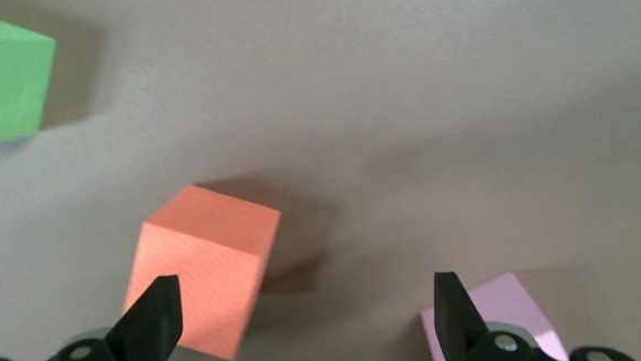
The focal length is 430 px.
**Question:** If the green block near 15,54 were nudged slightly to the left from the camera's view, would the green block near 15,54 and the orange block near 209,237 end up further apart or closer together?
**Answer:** Further apart

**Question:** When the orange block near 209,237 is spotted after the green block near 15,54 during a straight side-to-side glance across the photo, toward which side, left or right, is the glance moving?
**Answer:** Right

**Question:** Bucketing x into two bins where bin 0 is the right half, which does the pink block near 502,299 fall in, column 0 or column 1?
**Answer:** Column 0

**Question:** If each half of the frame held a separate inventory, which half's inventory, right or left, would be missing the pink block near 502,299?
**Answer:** Left

